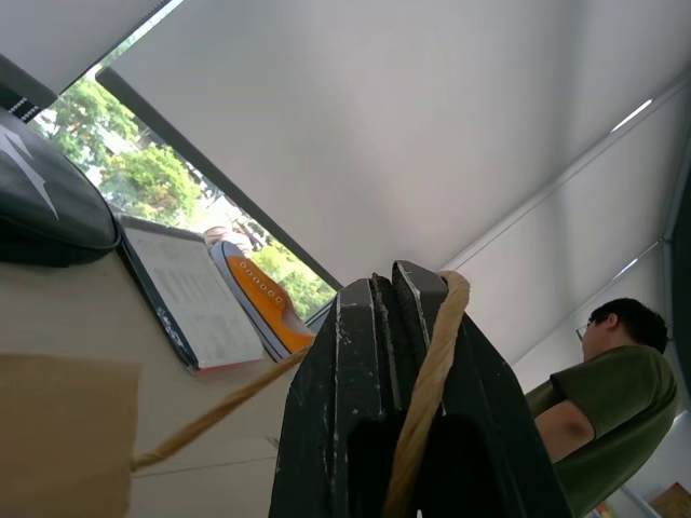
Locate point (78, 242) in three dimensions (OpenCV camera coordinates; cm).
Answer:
(-25.7, -1.6, 40.4)

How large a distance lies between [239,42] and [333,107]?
0.234m

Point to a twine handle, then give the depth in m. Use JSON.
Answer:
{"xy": [427, 378], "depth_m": 0.059}

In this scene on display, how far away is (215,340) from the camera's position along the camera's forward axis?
513 millimetres

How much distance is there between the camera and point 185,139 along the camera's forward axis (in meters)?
0.796

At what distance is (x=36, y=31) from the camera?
1.773 feet

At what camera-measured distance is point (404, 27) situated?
2.798ft

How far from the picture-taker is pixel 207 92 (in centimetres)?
75.9

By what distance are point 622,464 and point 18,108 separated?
1.340 metres

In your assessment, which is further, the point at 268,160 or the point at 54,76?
the point at 268,160

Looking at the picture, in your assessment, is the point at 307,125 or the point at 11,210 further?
the point at 307,125

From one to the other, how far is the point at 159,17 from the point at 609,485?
1.296 m

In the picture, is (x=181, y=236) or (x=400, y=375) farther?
(x=181, y=236)

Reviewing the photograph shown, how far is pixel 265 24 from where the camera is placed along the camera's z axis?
73.0 cm

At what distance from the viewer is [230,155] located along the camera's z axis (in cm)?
86.2

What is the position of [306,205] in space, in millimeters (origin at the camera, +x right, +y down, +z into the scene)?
(-100, -131, 1042)

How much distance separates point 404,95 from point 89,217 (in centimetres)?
72.5

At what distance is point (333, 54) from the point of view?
82.2 cm
